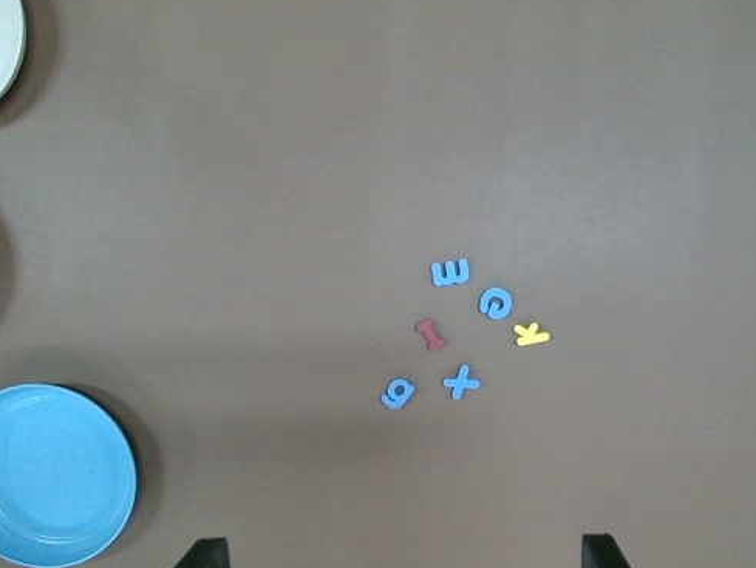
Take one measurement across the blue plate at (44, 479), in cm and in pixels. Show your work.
True size ≈ 19.6 cm
Edge pixels: (43, 384), (43, 567)
Apparent size = 567 − 384 = 183 px
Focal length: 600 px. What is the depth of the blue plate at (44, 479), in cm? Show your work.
Depth = focal length × true size ÷ apparent size = 600 × 19.6 ÷ 183 = 64.3 cm
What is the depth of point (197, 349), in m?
0.623
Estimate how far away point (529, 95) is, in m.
0.589
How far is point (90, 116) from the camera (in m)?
0.601
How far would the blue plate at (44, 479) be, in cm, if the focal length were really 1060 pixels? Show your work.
Depth = focal length × true size ÷ apparent size = 1060 × 19.6 ÷ 183 = 113.5 cm
